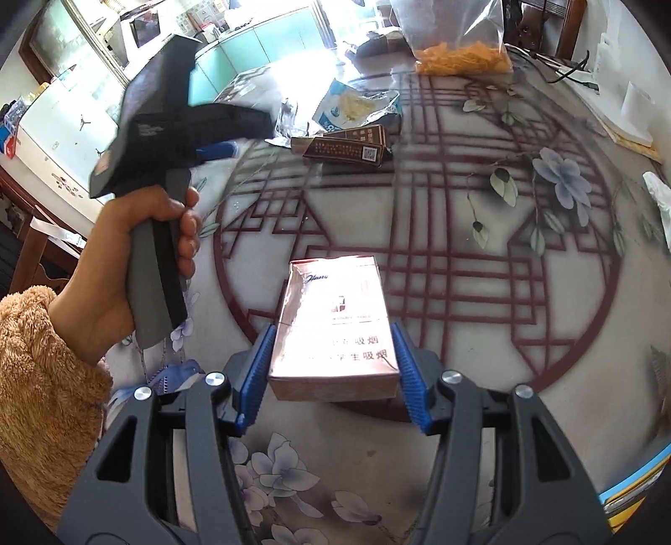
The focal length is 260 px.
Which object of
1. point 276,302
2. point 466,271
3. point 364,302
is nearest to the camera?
point 364,302

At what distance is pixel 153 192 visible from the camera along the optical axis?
0.371 ft

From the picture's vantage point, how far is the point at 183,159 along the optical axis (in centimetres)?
11.7

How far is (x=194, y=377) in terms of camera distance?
18.3 centimetres

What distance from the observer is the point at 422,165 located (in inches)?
8.31

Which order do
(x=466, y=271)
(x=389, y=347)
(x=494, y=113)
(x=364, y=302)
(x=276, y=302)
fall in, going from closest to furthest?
(x=389, y=347) < (x=364, y=302) < (x=466, y=271) < (x=276, y=302) < (x=494, y=113)

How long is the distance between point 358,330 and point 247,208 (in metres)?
0.189

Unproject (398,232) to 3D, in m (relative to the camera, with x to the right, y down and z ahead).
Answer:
(0.048, -0.023, 0.189)

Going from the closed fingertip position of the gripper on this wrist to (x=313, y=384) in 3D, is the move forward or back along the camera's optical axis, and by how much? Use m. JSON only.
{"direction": "back", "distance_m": 0.032}

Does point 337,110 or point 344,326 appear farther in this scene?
point 337,110

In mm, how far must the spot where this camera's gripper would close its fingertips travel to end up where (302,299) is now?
25

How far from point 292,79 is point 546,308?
1.668 ft

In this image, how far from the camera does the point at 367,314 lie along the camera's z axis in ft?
0.391

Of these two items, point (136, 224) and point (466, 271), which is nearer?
point (136, 224)

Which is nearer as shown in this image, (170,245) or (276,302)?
(170,245)

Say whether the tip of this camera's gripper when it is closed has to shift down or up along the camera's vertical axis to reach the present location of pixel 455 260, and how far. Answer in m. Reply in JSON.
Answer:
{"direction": "up", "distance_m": 0.038}

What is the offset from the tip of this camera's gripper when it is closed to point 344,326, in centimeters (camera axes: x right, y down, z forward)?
(0.4, -0.8, -1.4)

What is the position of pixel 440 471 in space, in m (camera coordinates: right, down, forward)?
(0.025, 0.049, 0.042)

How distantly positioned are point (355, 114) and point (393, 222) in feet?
0.462

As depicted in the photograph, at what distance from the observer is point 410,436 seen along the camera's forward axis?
12.6 cm

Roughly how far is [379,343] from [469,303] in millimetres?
83

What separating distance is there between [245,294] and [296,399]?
4.73 inches

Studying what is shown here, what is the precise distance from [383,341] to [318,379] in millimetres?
32

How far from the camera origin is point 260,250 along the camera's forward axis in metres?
0.220

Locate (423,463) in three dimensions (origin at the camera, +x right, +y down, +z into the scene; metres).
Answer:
(0.055, 0.122, 0.115)

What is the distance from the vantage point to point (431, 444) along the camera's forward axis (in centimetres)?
11.9

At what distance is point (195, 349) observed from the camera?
0.195 metres
